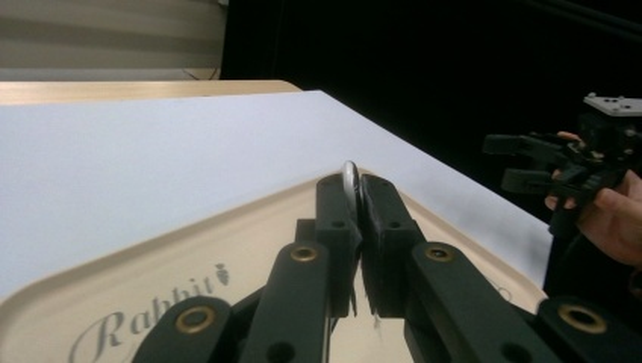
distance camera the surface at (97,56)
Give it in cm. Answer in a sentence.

The photo places the surface at (97,56) at a depth of 129.9 centimetres.

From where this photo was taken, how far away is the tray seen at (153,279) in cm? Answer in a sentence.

From the lens, the tray seen at (153,279) is about 22.0 centimetres away.

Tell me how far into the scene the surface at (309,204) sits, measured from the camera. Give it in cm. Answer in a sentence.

Looking through the camera, the surface at (309,204) is about 34.7 centimetres away.

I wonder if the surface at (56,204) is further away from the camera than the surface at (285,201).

nope

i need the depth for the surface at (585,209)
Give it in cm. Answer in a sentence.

The distance from the camera to the surface at (585,209) is 36.9 centimetres.

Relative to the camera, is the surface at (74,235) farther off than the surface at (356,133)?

nope

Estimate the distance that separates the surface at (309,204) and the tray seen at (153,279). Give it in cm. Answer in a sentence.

The surface at (309,204) and the tray seen at (153,279) sit about 16.7 centimetres from each other.

